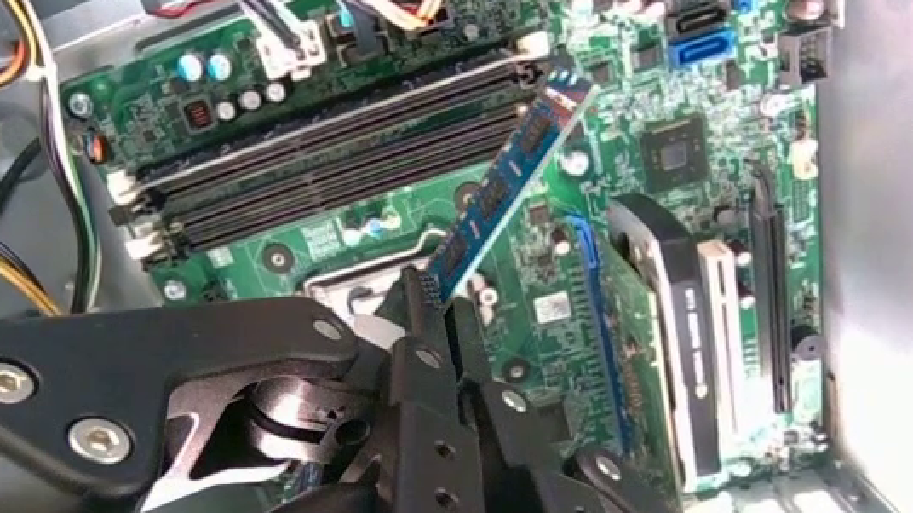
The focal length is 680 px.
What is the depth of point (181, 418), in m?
0.10
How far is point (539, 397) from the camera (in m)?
0.28
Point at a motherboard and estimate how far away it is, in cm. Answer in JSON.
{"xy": [646, 295], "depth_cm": 18.6}
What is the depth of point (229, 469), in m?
0.11
